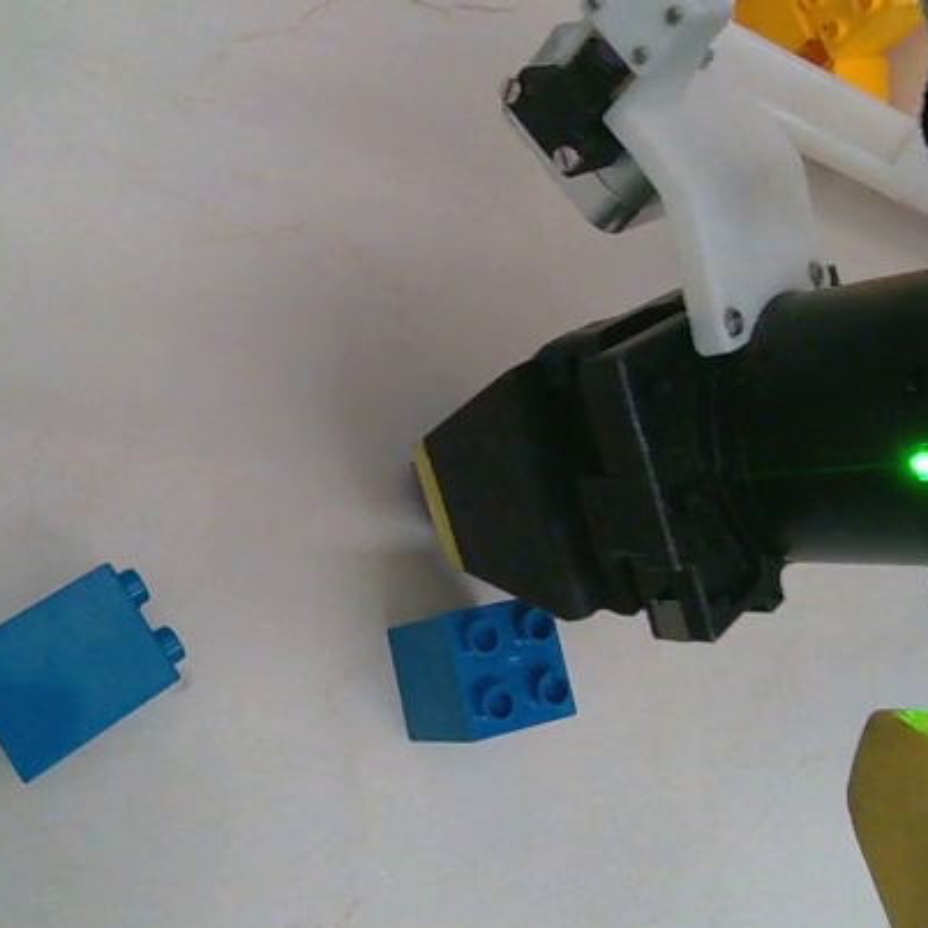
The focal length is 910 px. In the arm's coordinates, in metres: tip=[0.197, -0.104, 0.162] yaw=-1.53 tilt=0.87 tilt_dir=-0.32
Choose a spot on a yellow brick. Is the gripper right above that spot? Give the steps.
Yellow brick: pixel (859, 8)
Going straight down, the gripper lands at: (159, 756)
Error right in the picture ≈ 0.235 m
Error up in the picture ≈ 0.268 m
Picture right, in the arm's axes = (cos(yaw), sin(yaw)) = (cos(-1.53), sin(-1.53)) = (0.041, -0.999)
Picture up, in the arm's axes = (-sin(yaw), cos(yaw)) = (0.999, 0.041)
Move = error right * picture right + error up * picture up = 0.235 * (0.041, -0.999) + 0.268 * (0.999, 0.041) = (0.277, -0.224) m
Goal = tip + move = (0.197, -0.104) + (0.277, -0.224) = (0.474, -0.328) m
Distance to move = sqrt(0.277^2 + (-0.224)^2) = 0.356 m
Lined up (within 0.02 m)? 0.356 >= 0.02, so no
